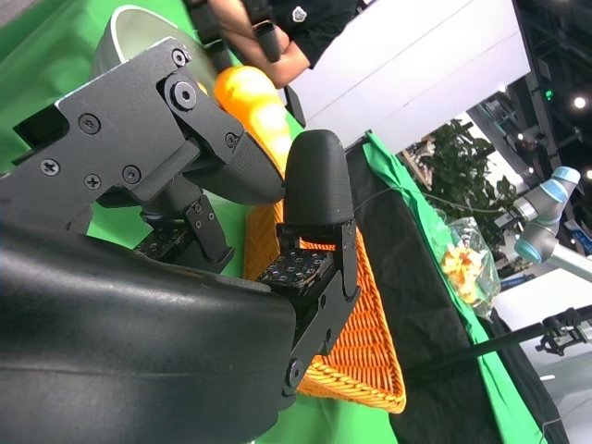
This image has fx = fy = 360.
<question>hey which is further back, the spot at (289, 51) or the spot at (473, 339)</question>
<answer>the spot at (289, 51)</answer>
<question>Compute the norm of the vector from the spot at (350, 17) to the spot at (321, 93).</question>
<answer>143.6 cm</answer>
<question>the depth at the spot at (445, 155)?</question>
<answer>451.2 cm</answer>
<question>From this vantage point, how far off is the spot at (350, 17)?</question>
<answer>103.0 cm</answer>
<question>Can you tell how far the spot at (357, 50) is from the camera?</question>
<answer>226.4 cm</answer>
